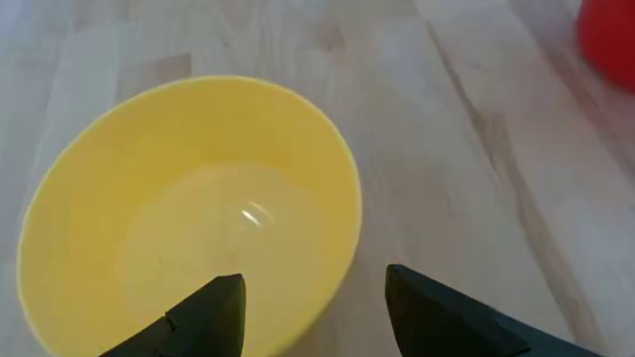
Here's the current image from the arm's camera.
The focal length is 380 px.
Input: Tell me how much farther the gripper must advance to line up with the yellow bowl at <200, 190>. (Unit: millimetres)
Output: 72 mm along the approach axis.
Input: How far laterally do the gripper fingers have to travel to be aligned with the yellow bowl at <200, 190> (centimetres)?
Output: 4.6 cm to the left.
